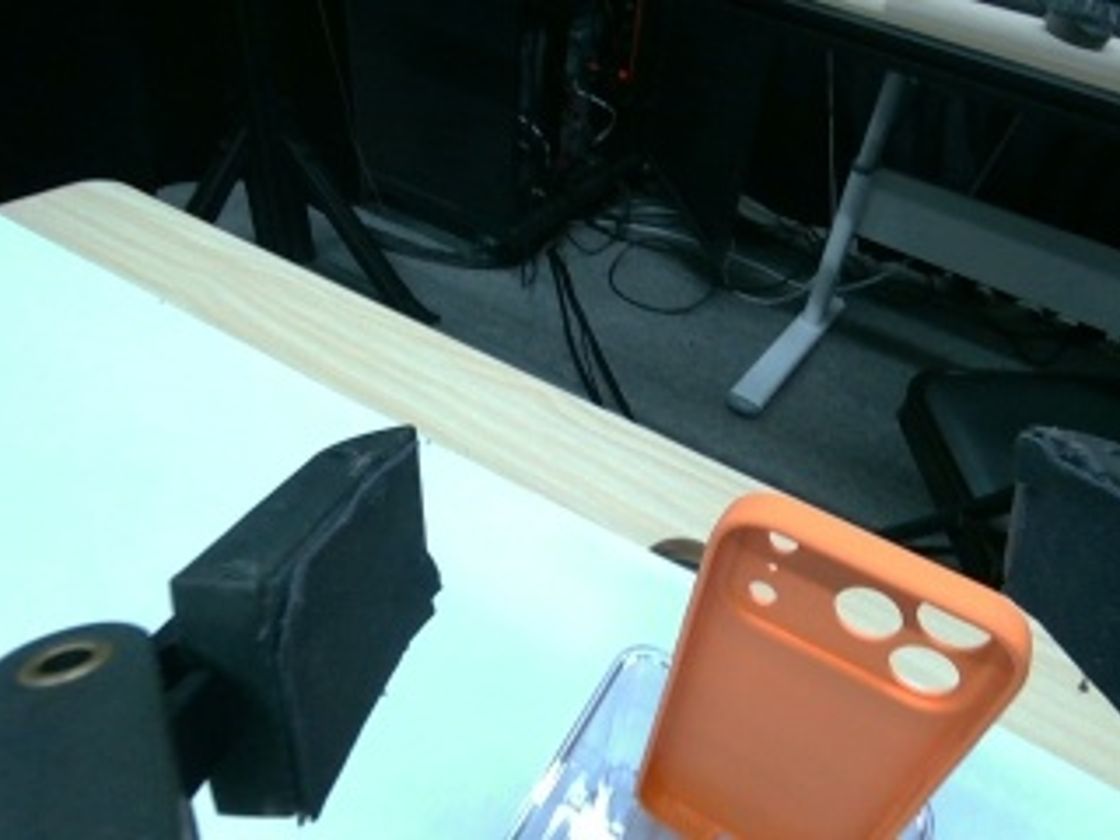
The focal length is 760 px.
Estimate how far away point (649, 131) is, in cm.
193.3
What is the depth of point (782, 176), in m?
1.763
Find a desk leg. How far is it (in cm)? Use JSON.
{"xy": [754, 390], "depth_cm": 150.7}
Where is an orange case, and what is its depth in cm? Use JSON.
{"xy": [838, 691], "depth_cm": 19.9}
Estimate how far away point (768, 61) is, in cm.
144.2
